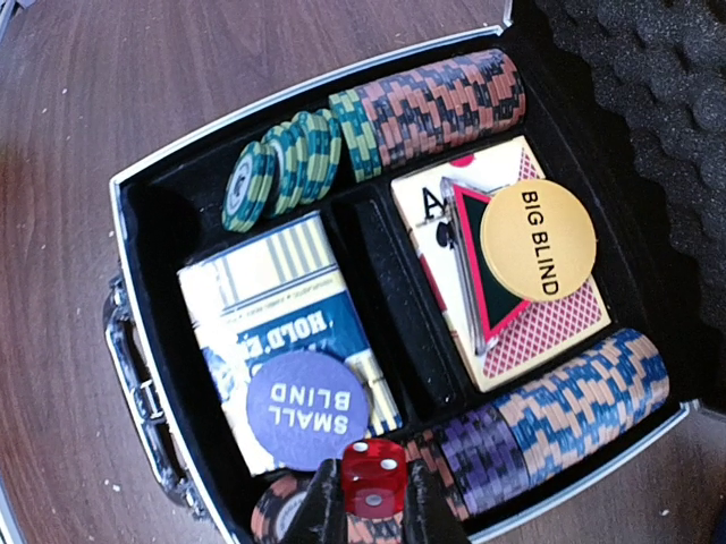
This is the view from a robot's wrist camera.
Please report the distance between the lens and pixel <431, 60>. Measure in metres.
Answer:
~0.157 metres
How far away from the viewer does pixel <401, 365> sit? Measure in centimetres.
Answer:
~15.9 centimetres
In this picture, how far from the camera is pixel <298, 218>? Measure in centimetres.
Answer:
~15.5 centimetres
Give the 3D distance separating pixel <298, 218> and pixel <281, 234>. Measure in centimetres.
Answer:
~1.0 centimetres
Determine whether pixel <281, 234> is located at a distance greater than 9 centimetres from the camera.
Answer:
yes
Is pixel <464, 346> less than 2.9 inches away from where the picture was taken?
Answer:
no
